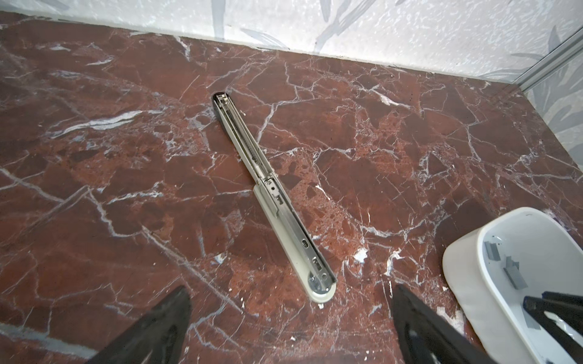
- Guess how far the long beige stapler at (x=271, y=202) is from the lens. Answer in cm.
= 24.3
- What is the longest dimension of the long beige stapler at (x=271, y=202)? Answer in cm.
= 28.8
